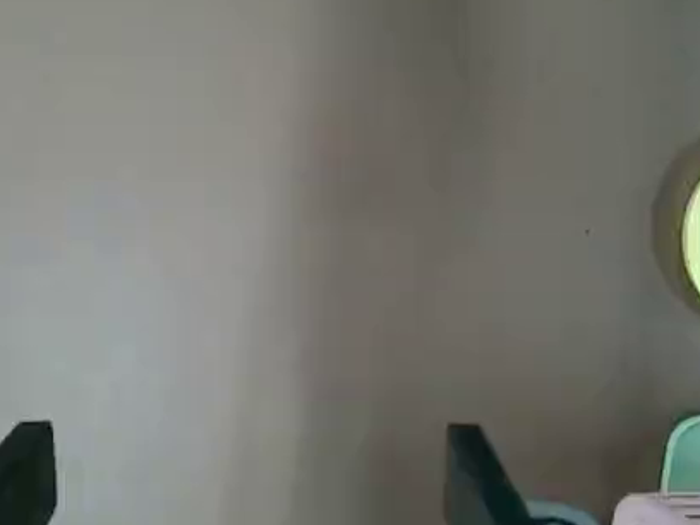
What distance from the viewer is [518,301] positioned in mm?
622

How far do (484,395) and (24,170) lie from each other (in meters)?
0.45

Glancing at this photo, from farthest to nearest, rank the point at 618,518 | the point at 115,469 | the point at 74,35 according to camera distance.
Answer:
1. the point at 115,469
2. the point at 74,35
3. the point at 618,518

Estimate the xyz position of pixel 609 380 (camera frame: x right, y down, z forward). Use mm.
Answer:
(237, 107, 642)

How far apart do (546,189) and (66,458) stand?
0.49m

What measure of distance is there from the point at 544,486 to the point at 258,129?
418 millimetres

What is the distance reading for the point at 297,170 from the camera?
1.909ft

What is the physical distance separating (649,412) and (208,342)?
16.20 inches

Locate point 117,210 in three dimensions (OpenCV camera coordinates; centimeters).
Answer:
(-20.2, -4.6, 56.2)

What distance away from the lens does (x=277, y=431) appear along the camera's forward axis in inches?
23.67

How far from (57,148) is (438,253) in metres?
0.35

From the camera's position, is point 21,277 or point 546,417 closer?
point 21,277

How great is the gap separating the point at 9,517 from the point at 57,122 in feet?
1.64

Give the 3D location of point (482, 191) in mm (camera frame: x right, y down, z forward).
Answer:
(118, -65, 608)

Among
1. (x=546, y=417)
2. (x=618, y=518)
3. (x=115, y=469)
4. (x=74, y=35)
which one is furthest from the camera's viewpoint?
(x=546, y=417)

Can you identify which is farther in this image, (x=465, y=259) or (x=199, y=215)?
(x=465, y=259)

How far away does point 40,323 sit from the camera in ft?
1.84

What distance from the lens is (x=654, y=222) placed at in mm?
634

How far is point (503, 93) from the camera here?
60.2 centimetres

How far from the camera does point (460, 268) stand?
0.61 meters

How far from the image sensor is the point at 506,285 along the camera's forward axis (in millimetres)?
619

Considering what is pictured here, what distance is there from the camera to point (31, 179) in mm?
549

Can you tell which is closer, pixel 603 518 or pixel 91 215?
pixel 91 215
